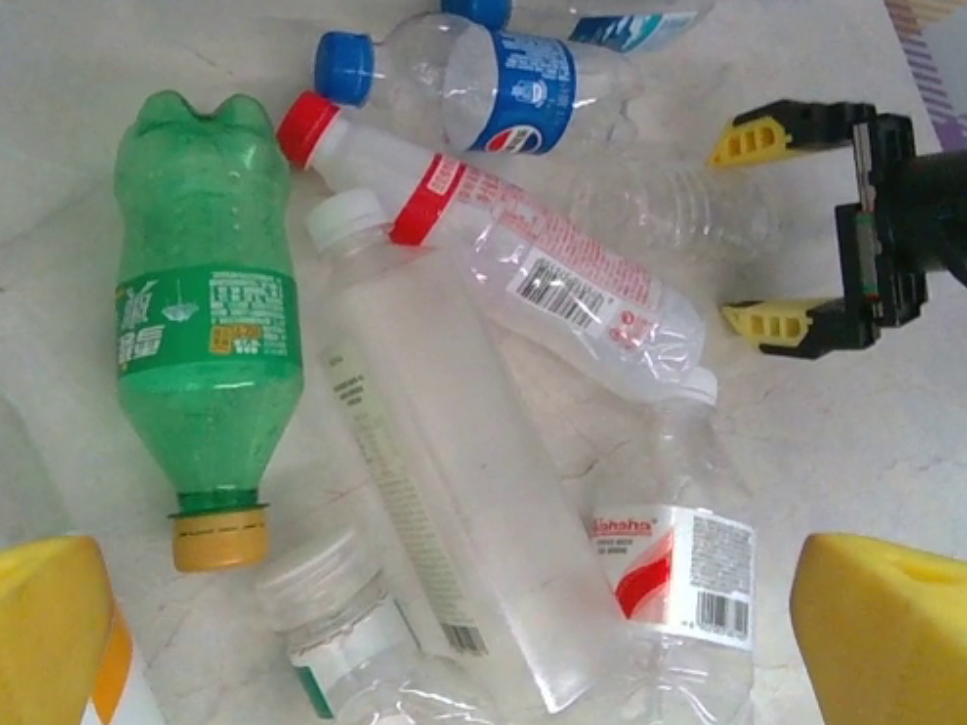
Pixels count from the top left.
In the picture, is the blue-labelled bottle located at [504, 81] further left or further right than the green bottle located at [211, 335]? Right.
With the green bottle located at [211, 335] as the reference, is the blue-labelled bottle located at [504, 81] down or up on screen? Up.
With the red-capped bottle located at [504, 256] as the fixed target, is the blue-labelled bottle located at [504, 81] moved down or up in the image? Down.
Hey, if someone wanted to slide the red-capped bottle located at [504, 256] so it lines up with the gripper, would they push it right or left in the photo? Left.
